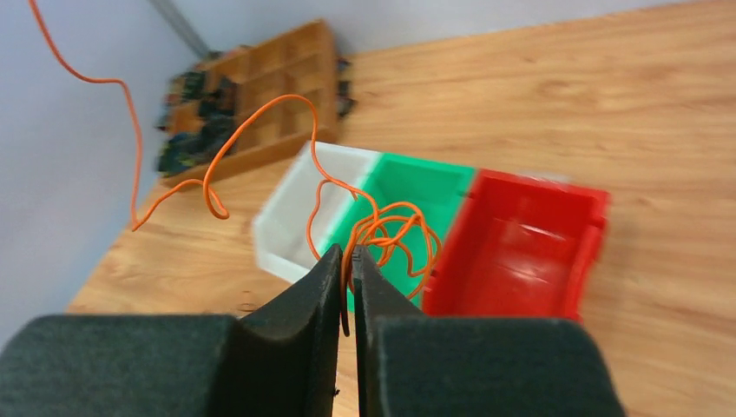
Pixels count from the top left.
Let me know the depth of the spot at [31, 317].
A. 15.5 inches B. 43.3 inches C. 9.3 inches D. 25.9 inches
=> D
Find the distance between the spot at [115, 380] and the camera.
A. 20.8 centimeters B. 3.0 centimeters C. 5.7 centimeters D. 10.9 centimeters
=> B
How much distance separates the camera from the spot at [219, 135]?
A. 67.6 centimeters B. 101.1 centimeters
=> A
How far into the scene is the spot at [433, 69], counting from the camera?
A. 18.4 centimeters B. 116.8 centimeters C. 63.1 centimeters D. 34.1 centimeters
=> C
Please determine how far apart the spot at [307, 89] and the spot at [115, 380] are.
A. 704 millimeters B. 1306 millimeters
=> A
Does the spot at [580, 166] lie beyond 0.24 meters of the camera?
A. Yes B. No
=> A
